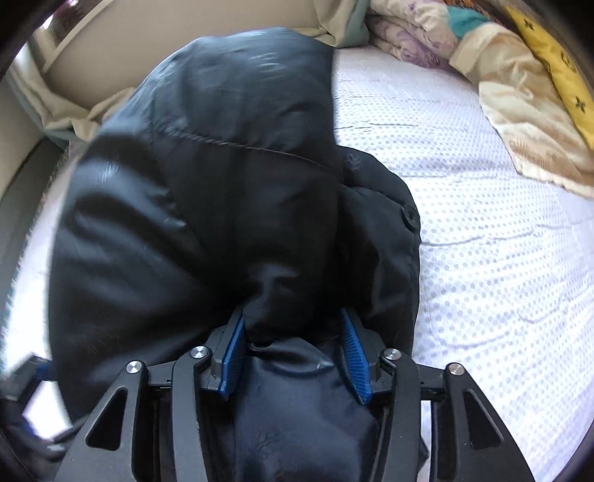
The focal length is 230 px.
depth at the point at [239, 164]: 7.8 centimeters
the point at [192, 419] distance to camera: 4.6 centimeters
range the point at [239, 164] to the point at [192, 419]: 8.5 centimeters
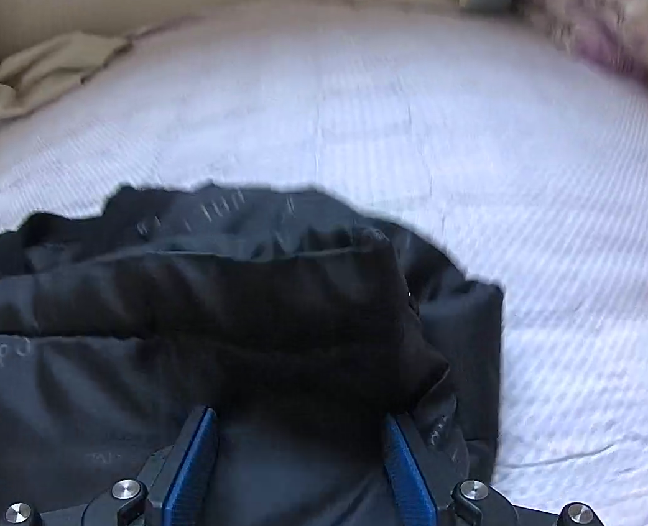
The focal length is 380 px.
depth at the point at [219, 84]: 38.5 centimeters
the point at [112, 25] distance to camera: 62.0 centimeters
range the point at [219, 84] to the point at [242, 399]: 37.6 centimeters
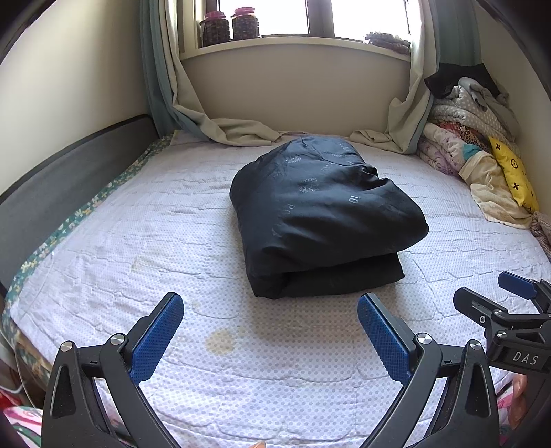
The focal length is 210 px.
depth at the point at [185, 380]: 18.9 centimeters
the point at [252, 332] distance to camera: 24.2 centimeters
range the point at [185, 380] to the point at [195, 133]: 98.4 centimeters
